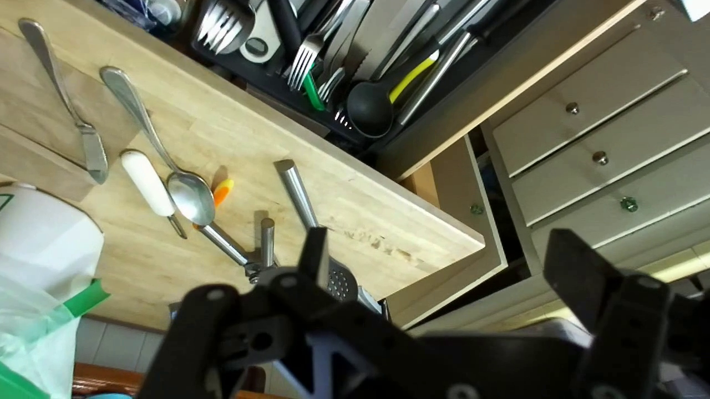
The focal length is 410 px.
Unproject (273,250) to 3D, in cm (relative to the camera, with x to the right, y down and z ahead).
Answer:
(-12.4, 7.3, 59.5)

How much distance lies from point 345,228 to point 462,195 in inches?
24.36

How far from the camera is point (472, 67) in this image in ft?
1.909

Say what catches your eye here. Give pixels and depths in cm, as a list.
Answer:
- silver spoon (188, 194): 50.7 cm
- flat metal spreader (95, 152): 45.5 cm

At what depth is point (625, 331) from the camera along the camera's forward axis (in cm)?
8.9

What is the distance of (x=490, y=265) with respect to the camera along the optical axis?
0.983m

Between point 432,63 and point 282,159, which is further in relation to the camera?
point 432,63

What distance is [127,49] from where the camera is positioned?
0.371 metres

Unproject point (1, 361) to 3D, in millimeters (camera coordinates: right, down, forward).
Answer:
(-337, 152, 385)

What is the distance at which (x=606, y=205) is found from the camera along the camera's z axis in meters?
0.918

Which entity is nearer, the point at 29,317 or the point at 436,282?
the point at 29,317

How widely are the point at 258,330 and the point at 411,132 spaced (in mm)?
567

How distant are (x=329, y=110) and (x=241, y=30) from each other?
0.166 meters

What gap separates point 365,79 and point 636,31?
2.822ft

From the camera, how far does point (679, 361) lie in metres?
0.113

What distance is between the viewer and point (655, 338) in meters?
0.086

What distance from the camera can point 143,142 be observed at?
18.07 inches

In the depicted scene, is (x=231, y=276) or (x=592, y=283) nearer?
(x=592, y=283)
